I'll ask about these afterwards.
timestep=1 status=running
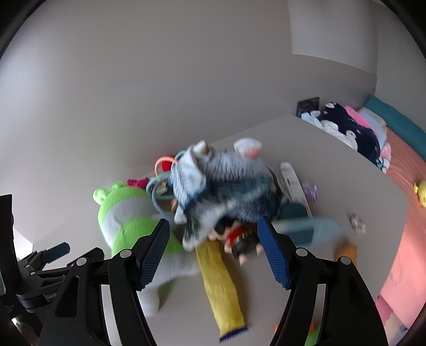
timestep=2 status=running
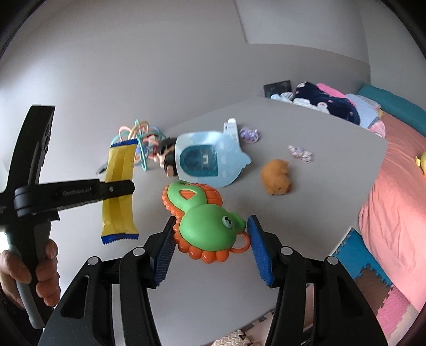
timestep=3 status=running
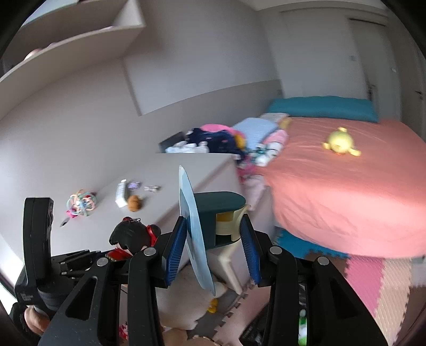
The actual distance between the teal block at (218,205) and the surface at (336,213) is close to 30.8 inches.
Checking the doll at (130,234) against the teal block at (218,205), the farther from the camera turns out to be the doll.
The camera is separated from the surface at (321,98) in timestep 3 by 54.1 inches.
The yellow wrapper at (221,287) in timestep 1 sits 6.2 inches from the camera.
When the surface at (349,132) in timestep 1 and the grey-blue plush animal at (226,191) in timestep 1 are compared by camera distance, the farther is the surface at (349,132) in timestep 1.
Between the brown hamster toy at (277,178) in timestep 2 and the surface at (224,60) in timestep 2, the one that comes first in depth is the brown hamster toy at (277,178) in timestep 2.
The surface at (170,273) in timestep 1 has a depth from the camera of 6.6 inches.
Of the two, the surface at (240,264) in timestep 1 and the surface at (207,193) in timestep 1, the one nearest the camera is the surface at (207,193) in timestep 1.
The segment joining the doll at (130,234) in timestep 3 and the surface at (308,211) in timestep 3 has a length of 31.6 inches.
